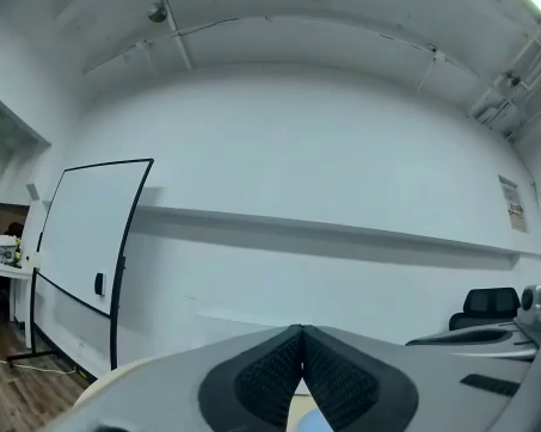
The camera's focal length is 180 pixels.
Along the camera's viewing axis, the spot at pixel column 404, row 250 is 945 millimetres out.
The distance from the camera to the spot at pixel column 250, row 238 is 1083 millimetres.
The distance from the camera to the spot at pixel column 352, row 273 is 936 millimetres.
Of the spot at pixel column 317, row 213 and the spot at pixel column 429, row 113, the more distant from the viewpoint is the spot at pixel column 429, row 113.
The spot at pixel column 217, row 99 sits 1348 millimetres from the camera.
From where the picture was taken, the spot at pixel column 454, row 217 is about 826 millimetres away.
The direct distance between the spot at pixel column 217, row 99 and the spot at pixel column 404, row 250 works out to 1768 millimetres.
